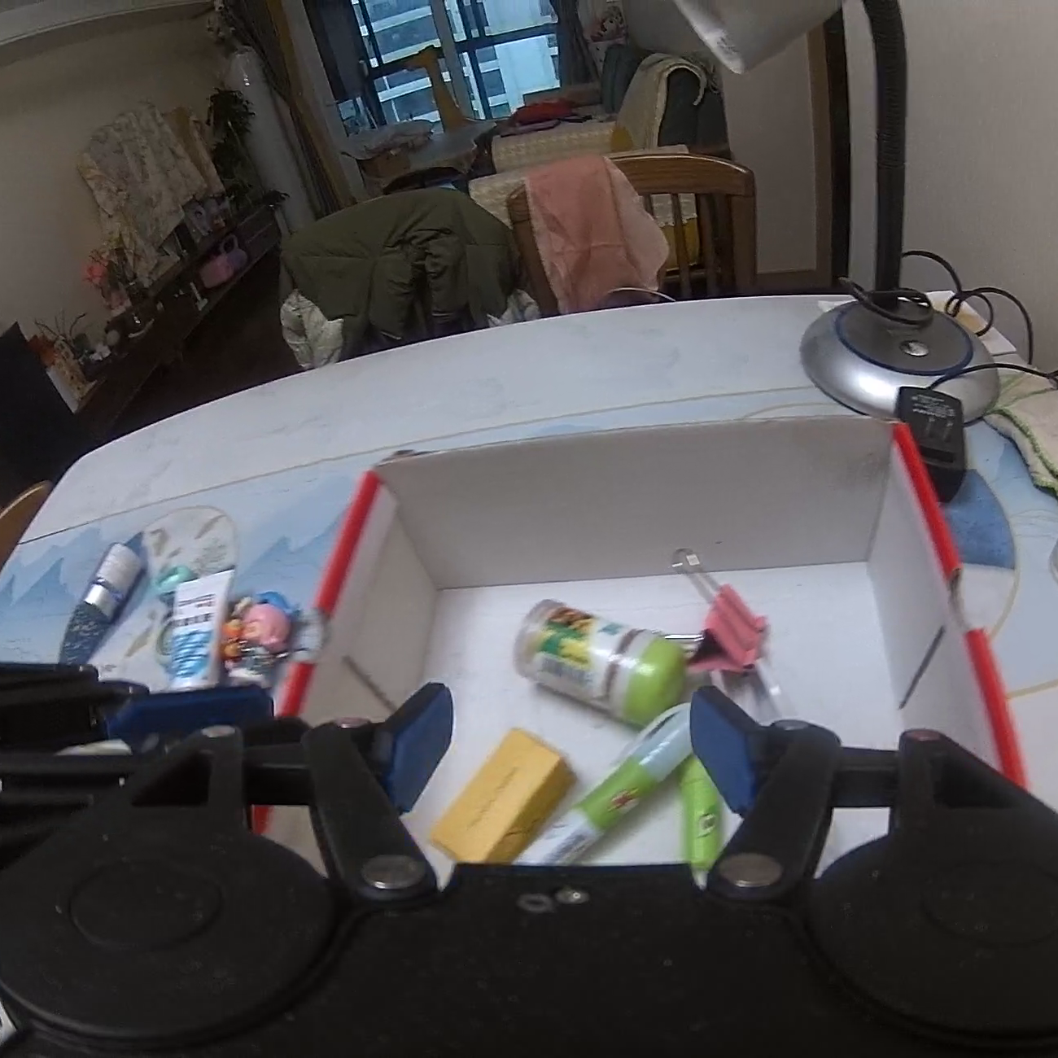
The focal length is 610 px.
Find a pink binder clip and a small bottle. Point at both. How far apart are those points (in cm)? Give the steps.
Pink binder clip: at (733, 630), depth ≈ 29.4 cm
Small bottle: at (625, 670), depth ≈ 27.7 cm
Gap in the image plane ≈ 5.8 cm
Depth gap = 29.4 - 27.7 = 1.7 cm
Total distance = √(gap in the image plane² + depth gap²) = √(5.8² + 1.7²) = 6.0 cm
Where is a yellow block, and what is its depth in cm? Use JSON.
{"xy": [498, 813], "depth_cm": 25.4}
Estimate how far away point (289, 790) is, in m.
0.080
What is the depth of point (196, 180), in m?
2.863
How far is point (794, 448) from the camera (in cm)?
28.3
